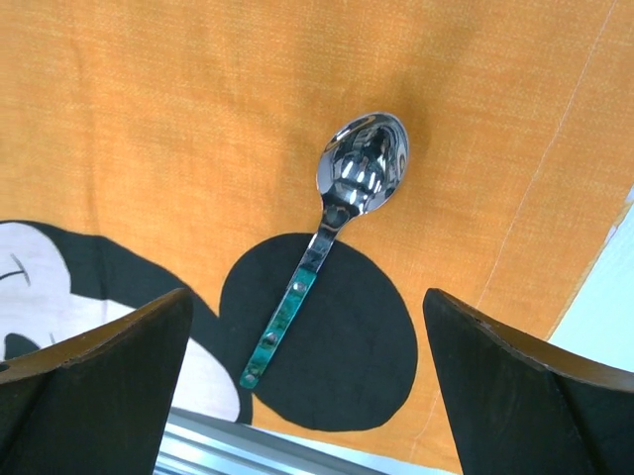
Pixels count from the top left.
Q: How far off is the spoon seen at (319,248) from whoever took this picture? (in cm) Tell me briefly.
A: Roughly 22.0 cm from the viewpoint.
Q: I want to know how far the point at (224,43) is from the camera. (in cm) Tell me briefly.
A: 18.3 cm.
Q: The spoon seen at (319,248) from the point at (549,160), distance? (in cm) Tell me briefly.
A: Best guess: 12.4 cm.
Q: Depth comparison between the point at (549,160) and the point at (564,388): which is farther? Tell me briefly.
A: The point at (549,160), by depth.
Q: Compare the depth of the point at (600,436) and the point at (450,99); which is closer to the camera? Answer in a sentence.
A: The closer one is the point at (600,436).
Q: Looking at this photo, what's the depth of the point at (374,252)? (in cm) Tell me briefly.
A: Maybe 22.2 cm.
